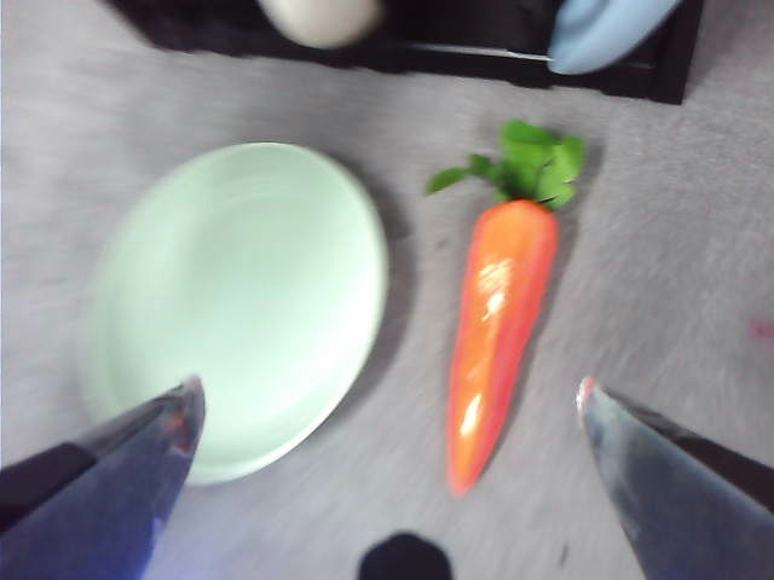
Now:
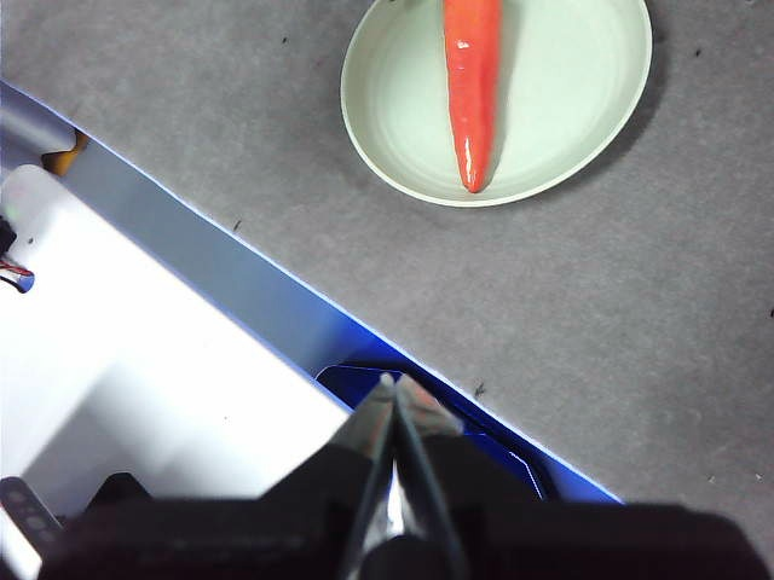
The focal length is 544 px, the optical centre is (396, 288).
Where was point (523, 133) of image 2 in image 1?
[285, 361]
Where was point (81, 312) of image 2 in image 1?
out of view
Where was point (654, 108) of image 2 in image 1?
[409, 313]
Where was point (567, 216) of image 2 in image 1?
[343, 454]
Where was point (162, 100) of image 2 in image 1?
out of view
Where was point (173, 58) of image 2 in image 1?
out of view
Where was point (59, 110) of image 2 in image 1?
out of view
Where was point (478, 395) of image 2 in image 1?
out of view
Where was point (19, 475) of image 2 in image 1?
out of view
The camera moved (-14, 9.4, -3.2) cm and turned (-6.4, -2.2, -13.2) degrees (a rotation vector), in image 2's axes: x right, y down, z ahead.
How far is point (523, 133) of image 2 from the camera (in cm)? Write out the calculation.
Match in image 1: (285, 361)
Lens distortion: small
With the camera's turn undone = (285, 361) rotated by (6.4, 2.2, 13.2) degrees = (300, 276)
Parallax in x = 300 - 523 = -223 px
Pixels from centre = 300 - 396 = -96 px
Depth = (focal length × move right - pixels from centre × move ahead) / parallax = (544 × (-14) - (-96) × (-3.2)) / (-223) = (-7616 - 307.2) / (-223) = -7923.2 / (-223) = 35.5 cm
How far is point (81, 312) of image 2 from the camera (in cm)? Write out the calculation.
Match in image 1: out of view, so can't triangulate
Depth by eye ≈ 43.3 cm
